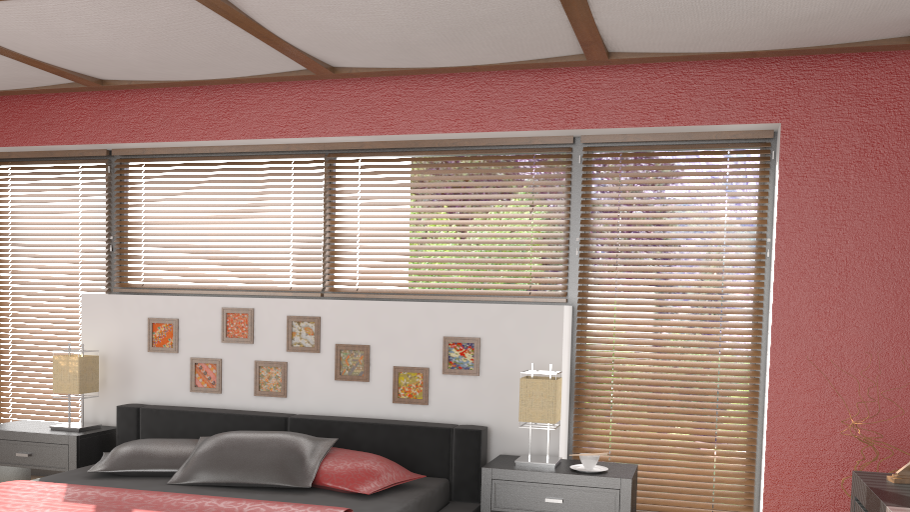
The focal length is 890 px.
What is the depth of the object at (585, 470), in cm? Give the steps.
Endpoints: (570, 468), (608, 469)
True size ≈ 18.3 cm
Apparent size = √((608 - 570)² + (469 - 468)²) = 38 px
Distance = focal length · true size / apparent size = 890 · 18.3 / 38 = 428.6 cm
